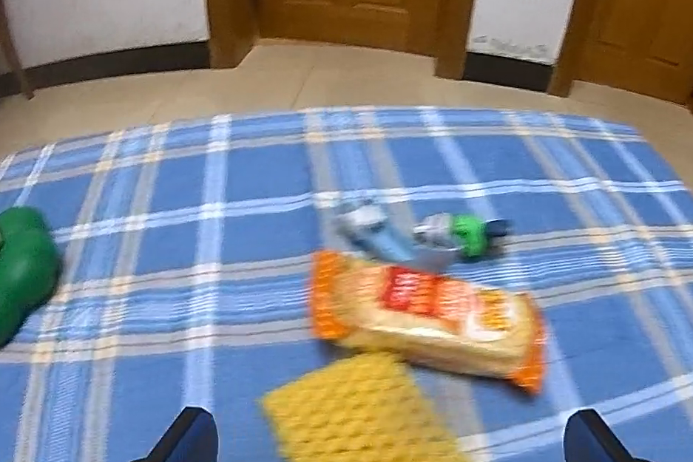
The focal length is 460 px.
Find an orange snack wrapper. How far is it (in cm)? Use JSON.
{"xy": [443, 322], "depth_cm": 17.4}
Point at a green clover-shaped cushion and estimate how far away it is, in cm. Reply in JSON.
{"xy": [20, 262], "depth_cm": 17.5}
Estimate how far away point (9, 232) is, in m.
0.182
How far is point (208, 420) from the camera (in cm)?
10.3
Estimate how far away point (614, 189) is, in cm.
28.7
